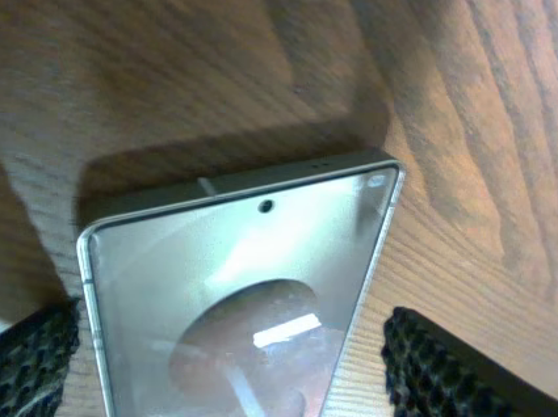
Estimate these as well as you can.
Measured from the fingertips, the phone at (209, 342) is 1.7 cm away.
